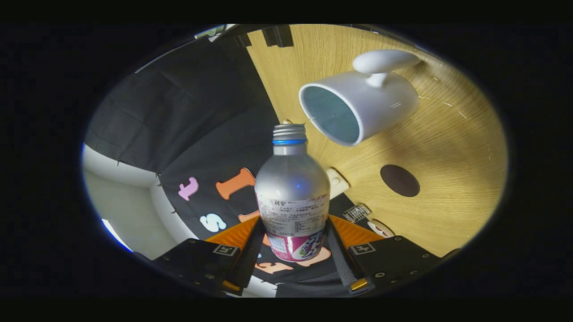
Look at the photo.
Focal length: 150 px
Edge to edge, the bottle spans 0.057 metres.
